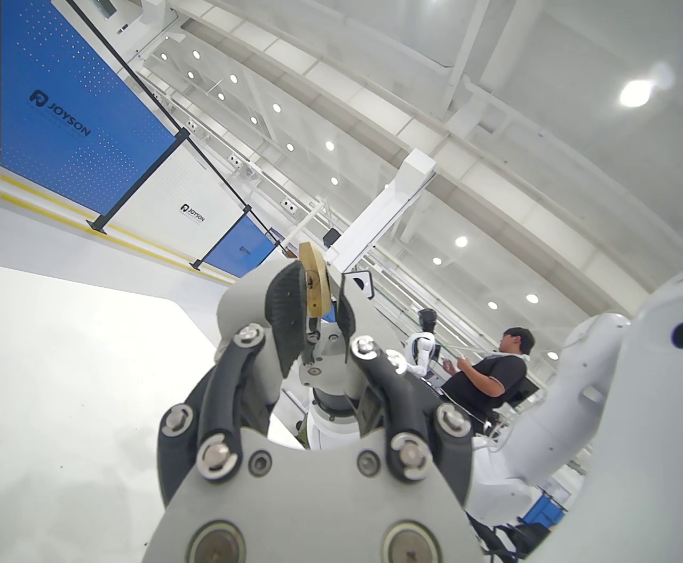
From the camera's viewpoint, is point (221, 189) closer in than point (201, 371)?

No.

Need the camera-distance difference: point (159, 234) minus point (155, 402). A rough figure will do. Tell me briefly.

Estimated 7 feet.

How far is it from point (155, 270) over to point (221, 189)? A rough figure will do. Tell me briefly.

My estimate is 4 feet.

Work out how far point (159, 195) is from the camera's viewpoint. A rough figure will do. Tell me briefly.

Close to 8 feet.

